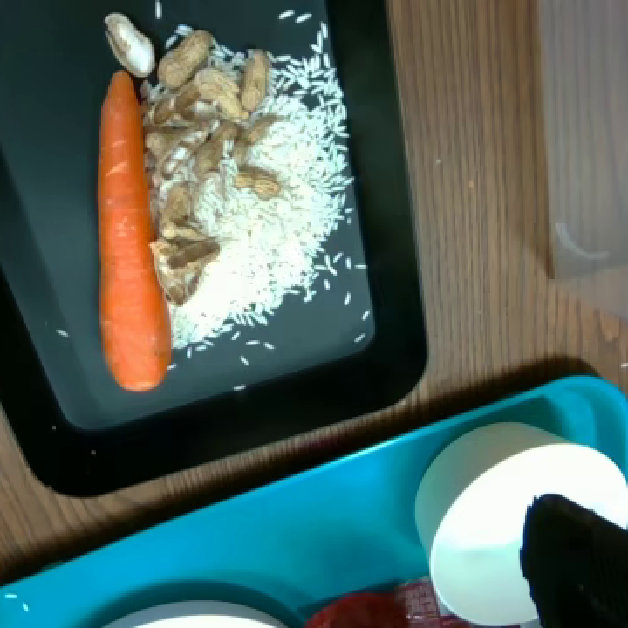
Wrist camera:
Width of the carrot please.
Around 2.3cm.

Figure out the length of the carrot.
Around 13.1cm.

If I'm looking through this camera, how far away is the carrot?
Around 24.3cm.

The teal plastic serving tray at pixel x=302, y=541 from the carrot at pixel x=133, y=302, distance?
Around 19.0cm.

